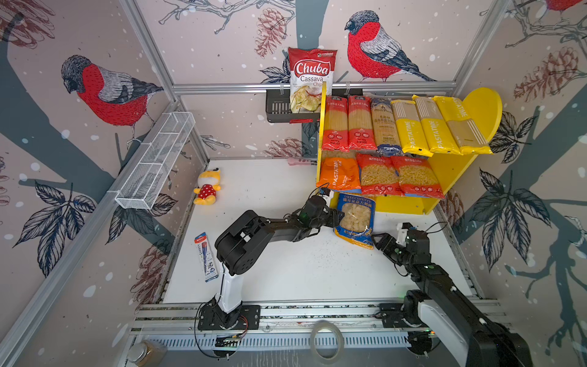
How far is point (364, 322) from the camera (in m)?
0.736
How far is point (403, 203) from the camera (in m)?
1.021
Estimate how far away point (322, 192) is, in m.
0.840
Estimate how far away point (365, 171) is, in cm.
93.2
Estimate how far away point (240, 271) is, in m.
0.506
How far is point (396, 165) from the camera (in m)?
0.942
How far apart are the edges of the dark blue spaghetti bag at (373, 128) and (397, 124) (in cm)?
8.6
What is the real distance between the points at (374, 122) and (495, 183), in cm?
47.0
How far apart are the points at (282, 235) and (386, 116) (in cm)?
52.2
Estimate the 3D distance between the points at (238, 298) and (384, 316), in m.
0.483
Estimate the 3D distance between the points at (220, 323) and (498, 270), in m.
0.946
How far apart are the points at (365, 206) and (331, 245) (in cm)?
22.4
